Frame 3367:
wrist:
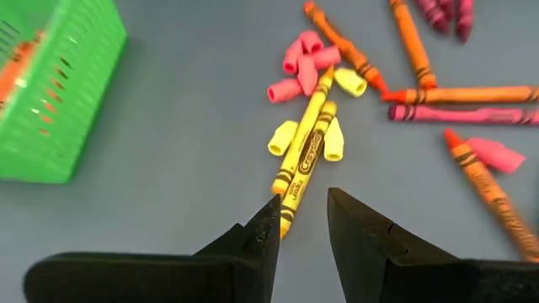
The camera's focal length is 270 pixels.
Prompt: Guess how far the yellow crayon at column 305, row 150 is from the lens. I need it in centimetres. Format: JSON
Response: {"value_cm": 15.5}

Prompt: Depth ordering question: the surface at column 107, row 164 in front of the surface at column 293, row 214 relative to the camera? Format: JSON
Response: {"value": false}

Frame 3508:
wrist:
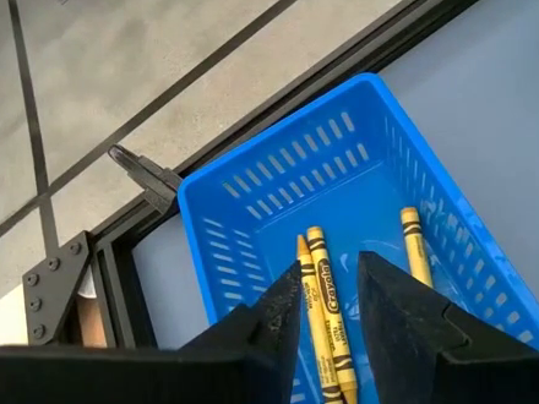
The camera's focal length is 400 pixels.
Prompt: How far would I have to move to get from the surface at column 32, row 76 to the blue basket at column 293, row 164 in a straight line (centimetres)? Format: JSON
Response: {"value_cm": 240.3}

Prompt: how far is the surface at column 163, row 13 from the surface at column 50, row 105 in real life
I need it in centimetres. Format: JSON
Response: {"value_cm": 70.9}

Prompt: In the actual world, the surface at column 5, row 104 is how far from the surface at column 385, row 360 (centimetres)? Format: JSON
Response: {"value_cm": 258.5}

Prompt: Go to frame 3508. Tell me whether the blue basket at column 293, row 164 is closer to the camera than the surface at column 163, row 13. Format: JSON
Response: {"value": true}

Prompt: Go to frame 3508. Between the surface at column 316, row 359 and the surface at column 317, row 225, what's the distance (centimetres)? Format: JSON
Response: {"value_cm": 7.2}

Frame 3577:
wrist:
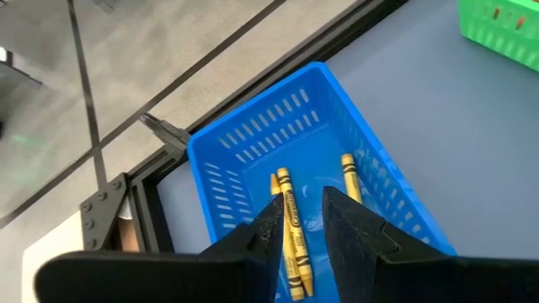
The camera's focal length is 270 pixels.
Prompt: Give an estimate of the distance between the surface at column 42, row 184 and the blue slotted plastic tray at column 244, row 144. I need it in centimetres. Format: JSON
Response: {"value_cm": 209.8}

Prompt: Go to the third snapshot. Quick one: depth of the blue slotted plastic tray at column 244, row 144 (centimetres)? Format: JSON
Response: {"value_cm": 22.0}

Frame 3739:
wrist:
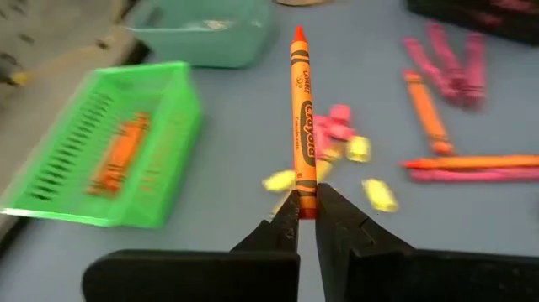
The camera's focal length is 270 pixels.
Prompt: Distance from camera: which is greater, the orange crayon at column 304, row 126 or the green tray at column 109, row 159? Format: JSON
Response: {"value": "green tray"}

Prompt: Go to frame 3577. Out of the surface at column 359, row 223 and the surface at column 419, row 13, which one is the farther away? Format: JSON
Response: {"value": "surface at column 419, row 13"}

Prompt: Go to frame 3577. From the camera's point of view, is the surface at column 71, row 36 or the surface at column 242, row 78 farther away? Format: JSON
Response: {"value": "surface at column 71, row 36"}

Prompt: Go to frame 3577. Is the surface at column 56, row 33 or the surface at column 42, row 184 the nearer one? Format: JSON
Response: {"value": "surface at column 42, row 184"}

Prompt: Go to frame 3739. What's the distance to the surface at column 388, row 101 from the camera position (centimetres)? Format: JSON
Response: {"value_cm": 23.9}

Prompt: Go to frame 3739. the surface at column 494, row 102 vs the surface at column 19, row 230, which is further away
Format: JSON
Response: {"value": "surface at column 19, row 230"}

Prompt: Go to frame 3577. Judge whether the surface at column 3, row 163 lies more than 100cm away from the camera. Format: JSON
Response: {"value": true}

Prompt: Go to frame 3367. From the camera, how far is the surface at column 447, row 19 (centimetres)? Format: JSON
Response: {"value_cm": 18.6}

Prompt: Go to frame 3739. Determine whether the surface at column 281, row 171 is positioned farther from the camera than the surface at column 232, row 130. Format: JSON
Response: {"value": false}

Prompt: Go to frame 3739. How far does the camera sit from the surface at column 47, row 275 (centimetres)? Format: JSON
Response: {"value_cm": 23.4}

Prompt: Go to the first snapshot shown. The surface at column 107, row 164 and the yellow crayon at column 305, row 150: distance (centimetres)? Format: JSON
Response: {"value_cm": 12.7}

